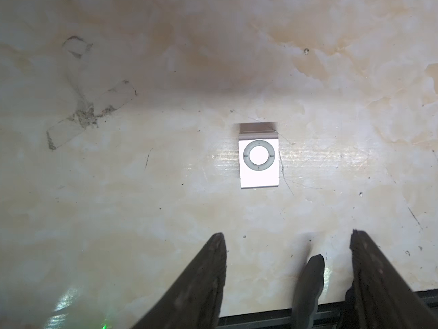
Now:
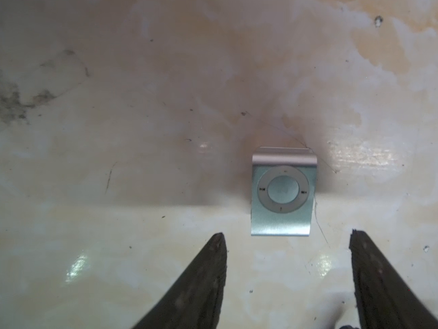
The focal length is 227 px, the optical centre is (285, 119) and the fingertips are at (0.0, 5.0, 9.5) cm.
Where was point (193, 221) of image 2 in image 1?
[202, 186]
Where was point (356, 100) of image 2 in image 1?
[300, 97]
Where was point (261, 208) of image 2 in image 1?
[246, 168]
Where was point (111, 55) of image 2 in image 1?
[150, 82]
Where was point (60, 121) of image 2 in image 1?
[118, 124]
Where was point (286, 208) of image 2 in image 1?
[262, 167]
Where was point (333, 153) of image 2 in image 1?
[290, 132]
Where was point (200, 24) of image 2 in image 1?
[203, 60]
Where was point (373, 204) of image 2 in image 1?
[320, 164]
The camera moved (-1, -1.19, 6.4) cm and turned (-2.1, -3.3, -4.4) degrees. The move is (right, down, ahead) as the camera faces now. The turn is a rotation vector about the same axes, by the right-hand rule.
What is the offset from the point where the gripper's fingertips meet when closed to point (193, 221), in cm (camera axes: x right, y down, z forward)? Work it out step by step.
Same point in image 1: (202, 186)
Lens distortion: small
Without the rotation = (202, 186) rotated by (2.1, 3.3, 4.4) degrees = (213, 170)
Disparity in y = 170 - 221 = -51 px
Pixels from centre = 170 - 119 = 51 px
Depth = (focal length * move down - pixels from centre * move ahead) / disparity = (227 * (-1.19) - 51 * 6.4) / (-51) = (-270.13 - 326.4) / (-51) = -596.53 / (-51) = 11.7 cm
Right of the camera ~ -4.8 cm
Down from the camera ~ 4.9 cm
Offset = (right, down, depth) - fingertips = (-4.8, 4.9, 11.7) - (0.0, 5.0, 9.5) = (-4.8, -0.1, 2.2) cm
Would the fingertips close on that exact spot? no
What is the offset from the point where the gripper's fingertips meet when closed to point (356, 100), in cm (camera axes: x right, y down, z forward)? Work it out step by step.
Same point in image 1: (300, 97)
Lens distortion: small
Without the rotation = (300, 97) rotated by (2.1, 3.3, 4.4) degrees = (315, 90)
Disparity in x = 315 - 356 = -41 px
Pixels from centre = 315 - 285 = 30 px
Depth = (focal length * move right - pixels from centre * move ahead) / disparity = (227 * (-1) - 30 * 6.4) / (-41) = (-227 - 192) / (-41) = -419 / (-41) = 10.2 cm
Right of the camera = (x - centre x) * depth / focal length = (356 - 285) * 10.2 / 227 = 3.2 cm
Down from the camera = (y - centre y) * depth / focal length = (100 - 119) * 10.2 / 227 = -0.9 cm
Offset = (right, down, depth) - fingertips = (3.2, -0.9, 10.2) - (0.0, 5.0, 9.5) = (3.2, -5.9, 0.7) cm
Would the fingertips close on that exact spot? no
